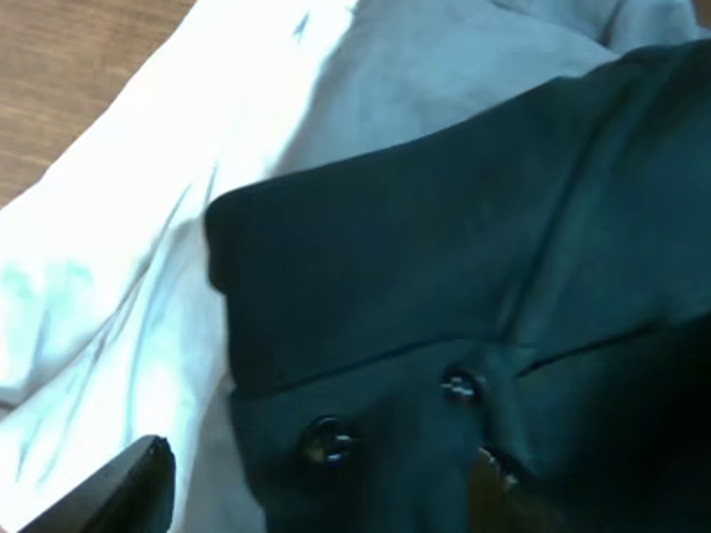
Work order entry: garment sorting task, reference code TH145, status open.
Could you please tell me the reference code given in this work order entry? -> The reference code is TH145.
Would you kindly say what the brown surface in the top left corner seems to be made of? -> Wood, or a wood-look material
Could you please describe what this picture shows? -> A dark garment with shiny buttons lies over pale white and grey-blue fabric on a brown wood-grain surface, with dark gripper tips at the bottom edge.
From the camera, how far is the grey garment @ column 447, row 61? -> I'd estimate 198 millimetres.
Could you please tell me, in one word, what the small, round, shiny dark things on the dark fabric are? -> Buttons
